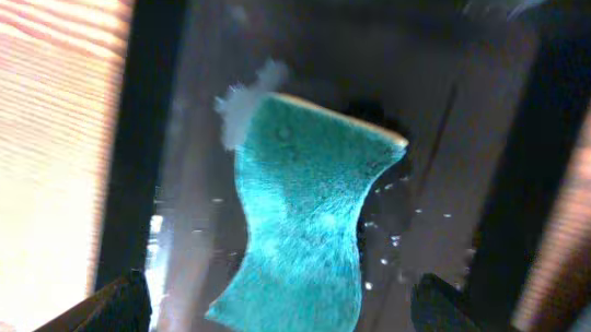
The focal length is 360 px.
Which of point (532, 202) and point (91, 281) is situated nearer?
point (532, 202)

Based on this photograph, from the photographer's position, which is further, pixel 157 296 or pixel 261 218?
pixel 157 296

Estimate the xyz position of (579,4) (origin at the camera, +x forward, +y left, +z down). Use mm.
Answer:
(160, -125, -71)

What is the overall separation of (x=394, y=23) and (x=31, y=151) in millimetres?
223

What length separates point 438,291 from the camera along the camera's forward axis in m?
0.08

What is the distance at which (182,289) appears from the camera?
207 millimetres

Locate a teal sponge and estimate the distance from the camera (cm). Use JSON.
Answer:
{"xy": [301, 221], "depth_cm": 15.8}

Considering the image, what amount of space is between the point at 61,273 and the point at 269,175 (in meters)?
0.17

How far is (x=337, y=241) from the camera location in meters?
0.16

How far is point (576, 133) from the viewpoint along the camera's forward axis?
0.17m

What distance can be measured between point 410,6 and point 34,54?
0.698ft

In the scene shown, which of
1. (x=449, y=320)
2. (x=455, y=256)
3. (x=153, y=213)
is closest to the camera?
(x=449, y=320)

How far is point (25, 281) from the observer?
0.739 feet

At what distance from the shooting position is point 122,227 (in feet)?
0.60

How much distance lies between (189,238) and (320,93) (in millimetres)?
109

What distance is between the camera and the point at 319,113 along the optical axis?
0.496 ft

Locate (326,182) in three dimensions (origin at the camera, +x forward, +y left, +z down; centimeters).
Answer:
(15.3, -1.3, 0.7)

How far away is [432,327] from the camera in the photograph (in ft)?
0.28
